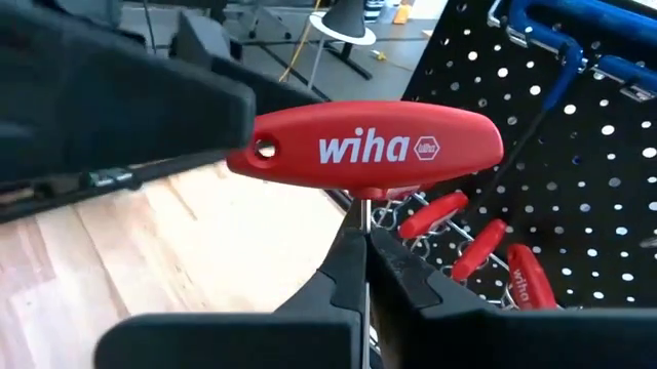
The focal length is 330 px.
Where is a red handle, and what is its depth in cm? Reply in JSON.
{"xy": [356, 147], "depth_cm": 8.9}
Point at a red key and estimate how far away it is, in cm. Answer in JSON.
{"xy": [532, 293], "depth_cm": 22.4}
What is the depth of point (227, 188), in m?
0.577
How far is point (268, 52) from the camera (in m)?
2.830
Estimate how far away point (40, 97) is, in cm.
6.2
